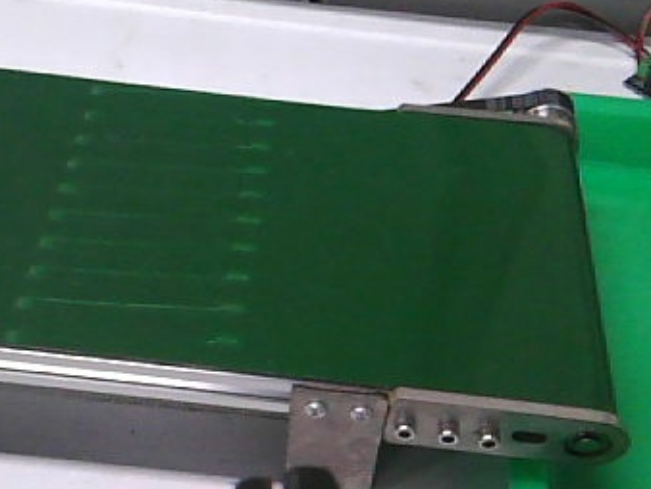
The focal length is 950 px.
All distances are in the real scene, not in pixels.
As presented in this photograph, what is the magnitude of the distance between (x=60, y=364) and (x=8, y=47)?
27.8 cm

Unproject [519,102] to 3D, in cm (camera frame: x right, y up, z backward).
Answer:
(8.5, 6.2, -42.8)

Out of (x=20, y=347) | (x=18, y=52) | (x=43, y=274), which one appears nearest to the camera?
(x=20, y=347)

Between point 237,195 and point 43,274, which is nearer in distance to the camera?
point 43,274

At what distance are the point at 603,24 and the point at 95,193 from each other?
1.158 feet

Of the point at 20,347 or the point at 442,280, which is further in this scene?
the point at 442,280

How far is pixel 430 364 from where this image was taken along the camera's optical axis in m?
0.322

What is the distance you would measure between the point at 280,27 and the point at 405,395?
313 millimetres

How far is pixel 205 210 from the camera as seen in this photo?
0.362 meters

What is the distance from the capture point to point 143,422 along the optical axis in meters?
0.341

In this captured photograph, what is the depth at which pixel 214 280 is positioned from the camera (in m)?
0.340

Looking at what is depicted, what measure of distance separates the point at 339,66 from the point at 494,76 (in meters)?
0.088

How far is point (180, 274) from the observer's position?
0.340 m

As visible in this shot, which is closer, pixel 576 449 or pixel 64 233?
pixel 576 449

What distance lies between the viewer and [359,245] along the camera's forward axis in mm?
358

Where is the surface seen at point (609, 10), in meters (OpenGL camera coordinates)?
(0.168, 0.138, -0.584)

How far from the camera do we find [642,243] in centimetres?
46.6

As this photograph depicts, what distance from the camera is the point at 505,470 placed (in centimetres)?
37.3

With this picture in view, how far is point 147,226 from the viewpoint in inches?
13.95

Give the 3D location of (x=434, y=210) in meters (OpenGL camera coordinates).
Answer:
(0.042, 0.013, -0.373)

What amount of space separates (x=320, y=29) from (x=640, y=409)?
290 millimetres

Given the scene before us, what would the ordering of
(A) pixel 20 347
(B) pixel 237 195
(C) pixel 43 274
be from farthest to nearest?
1. (B) pixel 237 195
2. (C) pixel 43 274
3. (A) pixel 20 347

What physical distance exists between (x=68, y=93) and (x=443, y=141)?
160 mm
